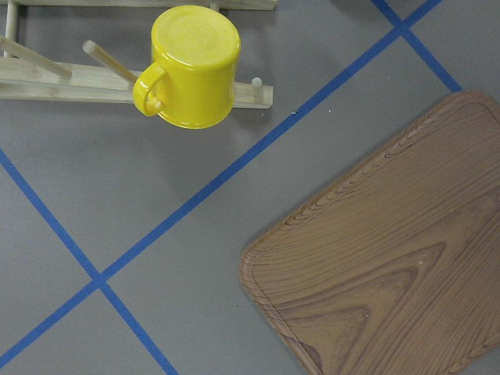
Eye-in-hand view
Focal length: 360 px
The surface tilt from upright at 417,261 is 88°.
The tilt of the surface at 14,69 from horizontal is 18°.
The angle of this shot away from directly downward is 3°.
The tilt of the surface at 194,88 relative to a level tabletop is 61°.
